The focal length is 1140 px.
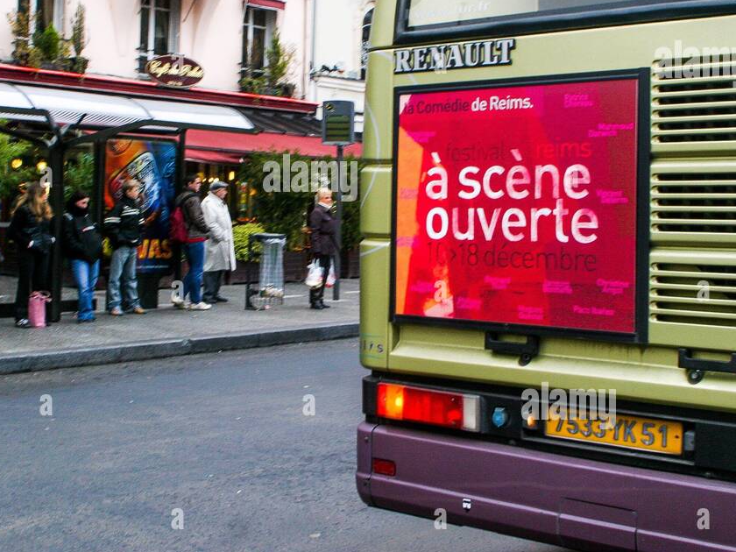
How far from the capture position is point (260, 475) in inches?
261

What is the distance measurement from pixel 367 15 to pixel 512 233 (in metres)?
26.9

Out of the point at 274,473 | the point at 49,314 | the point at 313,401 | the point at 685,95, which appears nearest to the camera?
the point at 685,95

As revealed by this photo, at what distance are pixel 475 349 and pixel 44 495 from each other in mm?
2820

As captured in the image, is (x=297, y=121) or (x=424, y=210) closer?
(x=424, y=210)

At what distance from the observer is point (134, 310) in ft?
48.7

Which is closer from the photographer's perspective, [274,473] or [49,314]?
[274,473]

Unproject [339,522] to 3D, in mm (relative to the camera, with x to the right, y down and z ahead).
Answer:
(-143, 1217, 5685)

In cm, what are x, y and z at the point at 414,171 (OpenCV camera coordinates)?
(19, -43, 462)

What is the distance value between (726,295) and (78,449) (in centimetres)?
468

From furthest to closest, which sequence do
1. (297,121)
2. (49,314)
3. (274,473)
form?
(297,121), (49,314), (274,473)

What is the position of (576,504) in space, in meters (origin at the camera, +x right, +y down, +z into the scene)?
(0.73, 0.80, 4.11)

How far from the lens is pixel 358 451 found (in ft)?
15.5

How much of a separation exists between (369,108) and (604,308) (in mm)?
1360

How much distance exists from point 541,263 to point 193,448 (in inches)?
147

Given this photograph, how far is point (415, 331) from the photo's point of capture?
468 cm

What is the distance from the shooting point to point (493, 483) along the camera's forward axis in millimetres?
4304

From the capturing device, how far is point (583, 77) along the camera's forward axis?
4.19m

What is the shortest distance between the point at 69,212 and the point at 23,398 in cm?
469

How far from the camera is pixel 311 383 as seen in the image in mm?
10346

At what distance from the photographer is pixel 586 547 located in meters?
4.08

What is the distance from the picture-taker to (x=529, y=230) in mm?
4330

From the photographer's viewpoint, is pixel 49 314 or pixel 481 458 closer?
pixel 481 458
